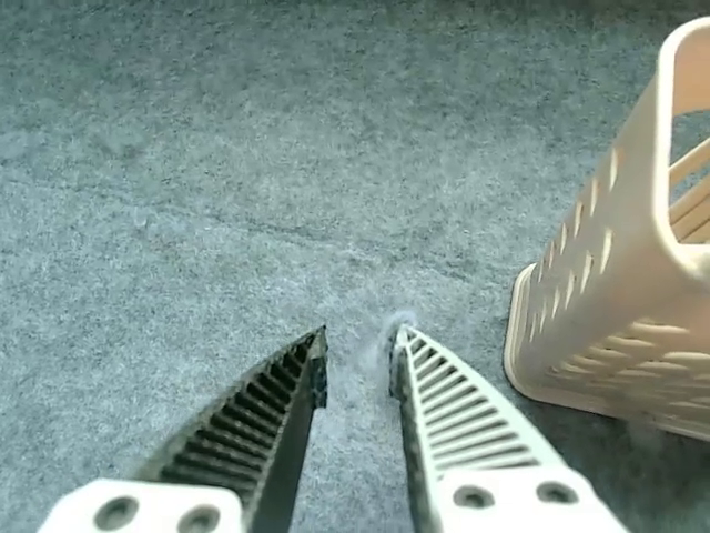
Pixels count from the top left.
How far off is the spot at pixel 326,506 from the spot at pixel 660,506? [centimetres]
14.8 centimeters.
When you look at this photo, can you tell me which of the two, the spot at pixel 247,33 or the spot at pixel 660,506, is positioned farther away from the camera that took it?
The spot at pixel 247,33.
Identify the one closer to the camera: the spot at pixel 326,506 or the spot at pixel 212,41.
The spot at pixel 326,506.
